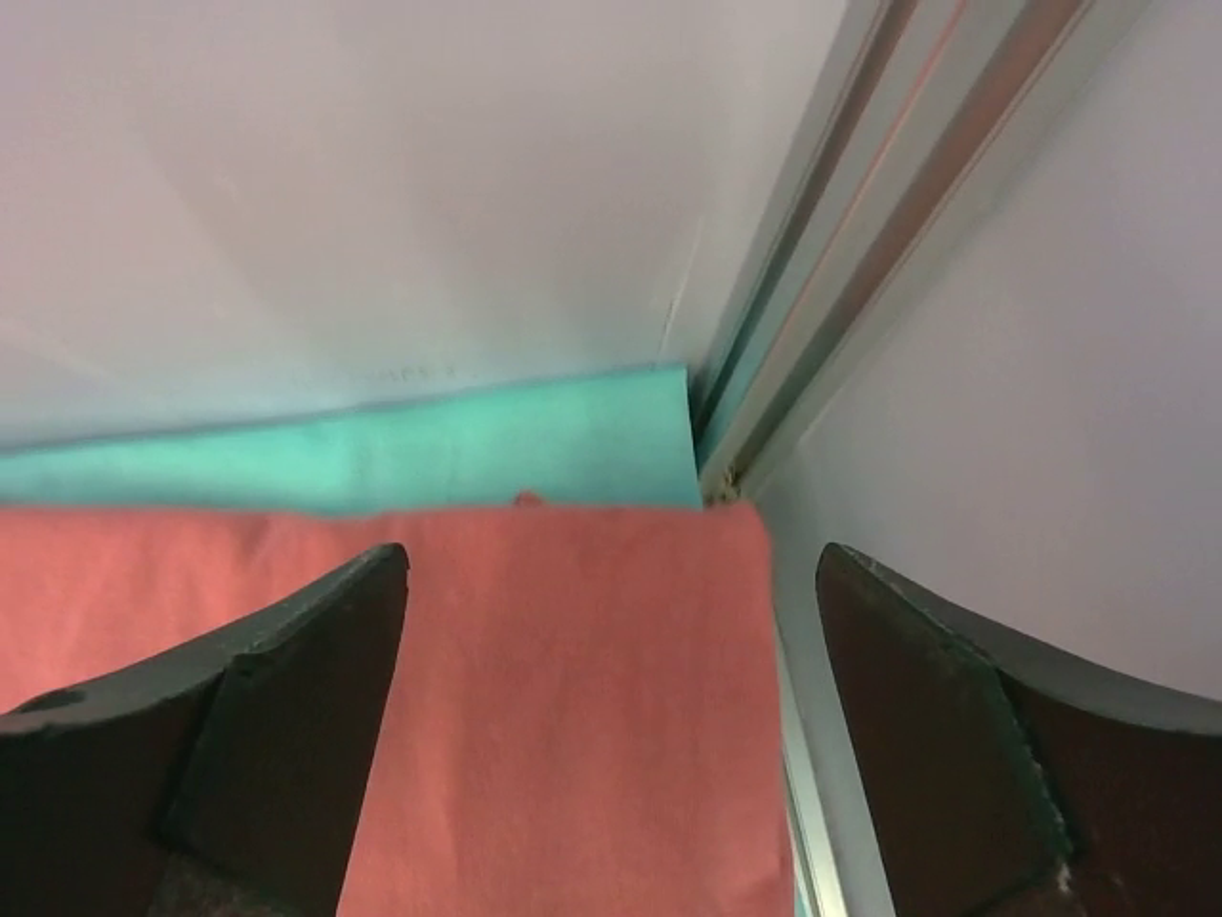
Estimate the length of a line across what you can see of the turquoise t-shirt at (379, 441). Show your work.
True span ≈ 20.3 cm
Edge pixels: (26, 448), (691, 436)
Apparent span = √((691 − 26)² + (448 − 436)²) = 665 px
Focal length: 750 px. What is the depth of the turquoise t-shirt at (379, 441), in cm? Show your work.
Distance = focal length × true span ÷ apparent span = 750 × 20.3 ÷ 665 = 22.9 cm
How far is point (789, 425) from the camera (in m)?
0.224
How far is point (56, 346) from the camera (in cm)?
18.3
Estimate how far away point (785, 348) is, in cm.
18.8
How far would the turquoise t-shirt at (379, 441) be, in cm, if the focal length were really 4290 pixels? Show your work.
Distance = focal length × true span ÷ apparent span = 4290 × 20.3 ÷ 665 = 131.0 cm
